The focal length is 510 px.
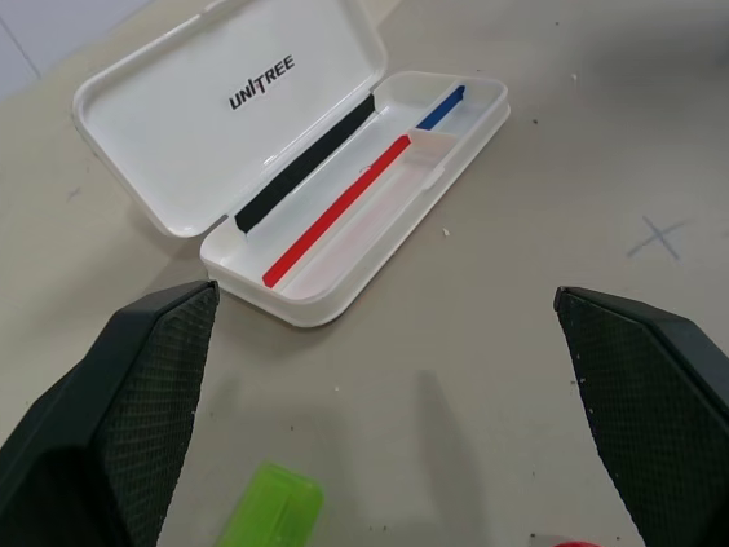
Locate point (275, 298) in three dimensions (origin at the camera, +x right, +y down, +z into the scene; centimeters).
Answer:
(-3.7, 1.0, 21.6)

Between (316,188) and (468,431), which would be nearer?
(468,431)

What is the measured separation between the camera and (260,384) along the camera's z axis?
20.8 centimetres

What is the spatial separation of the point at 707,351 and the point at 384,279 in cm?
17.0

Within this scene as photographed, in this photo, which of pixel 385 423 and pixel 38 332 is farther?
pixel 38 332

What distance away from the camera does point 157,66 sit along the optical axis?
214mm

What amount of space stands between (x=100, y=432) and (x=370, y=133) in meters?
0.274

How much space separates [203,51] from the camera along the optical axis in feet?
0.748

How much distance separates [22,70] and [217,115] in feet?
1.475

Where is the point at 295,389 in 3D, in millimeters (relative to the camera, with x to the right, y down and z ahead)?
(-28, 46, 204)

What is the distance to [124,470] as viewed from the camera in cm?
6.3

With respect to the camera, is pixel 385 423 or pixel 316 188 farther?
pixel 316 188

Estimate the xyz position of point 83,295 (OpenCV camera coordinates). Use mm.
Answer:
(-166, 13, 296)

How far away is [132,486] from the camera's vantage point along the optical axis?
6.4cm

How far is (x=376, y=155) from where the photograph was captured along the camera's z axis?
291 millimetres

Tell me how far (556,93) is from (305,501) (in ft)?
0.862

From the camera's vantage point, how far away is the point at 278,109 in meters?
0.266

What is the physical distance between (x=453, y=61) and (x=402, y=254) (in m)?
0.184

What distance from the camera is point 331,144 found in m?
0.292

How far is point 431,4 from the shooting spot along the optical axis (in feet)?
1.412

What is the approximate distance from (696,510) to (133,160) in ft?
0.726
